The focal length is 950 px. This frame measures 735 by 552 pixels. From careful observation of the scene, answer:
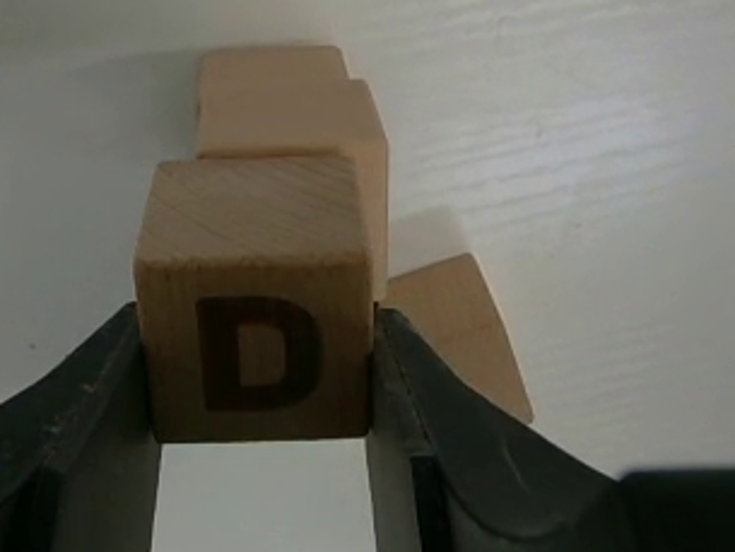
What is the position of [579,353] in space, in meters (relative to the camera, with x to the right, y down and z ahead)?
(0.053, 0.019, 0.245)

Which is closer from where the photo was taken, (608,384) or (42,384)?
(42,384)

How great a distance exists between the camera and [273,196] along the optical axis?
0.13 metres

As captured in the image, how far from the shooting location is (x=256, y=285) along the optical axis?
115 mm

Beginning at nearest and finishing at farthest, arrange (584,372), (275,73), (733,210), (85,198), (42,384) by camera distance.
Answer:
1. (42,384)
2. (275,73)
3. (85,198)
4. (733,210)
5. (584,372)

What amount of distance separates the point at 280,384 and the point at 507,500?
2.10 inches

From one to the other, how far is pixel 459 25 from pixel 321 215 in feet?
0.30

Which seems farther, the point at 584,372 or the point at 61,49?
the point at 584,372

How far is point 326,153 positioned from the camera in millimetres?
145

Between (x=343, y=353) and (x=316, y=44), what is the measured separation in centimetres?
9.5

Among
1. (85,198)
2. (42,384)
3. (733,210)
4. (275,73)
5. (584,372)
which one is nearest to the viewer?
(42,384)

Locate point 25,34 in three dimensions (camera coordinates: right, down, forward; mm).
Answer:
(-70, -49, 186)

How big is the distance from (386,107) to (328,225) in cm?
9.0

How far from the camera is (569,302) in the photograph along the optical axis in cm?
23.6

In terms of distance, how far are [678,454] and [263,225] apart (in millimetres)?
184

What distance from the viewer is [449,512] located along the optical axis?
0.07m

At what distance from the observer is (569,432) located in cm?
25.8

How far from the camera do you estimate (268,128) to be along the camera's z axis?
149 mm

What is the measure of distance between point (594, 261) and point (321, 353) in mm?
127

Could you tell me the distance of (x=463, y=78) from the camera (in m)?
0.20

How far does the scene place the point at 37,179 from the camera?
20.3 centimetres

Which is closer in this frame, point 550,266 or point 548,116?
point 548,116

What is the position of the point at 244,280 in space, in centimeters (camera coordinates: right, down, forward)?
(-1.5, 0.0, 11.4)
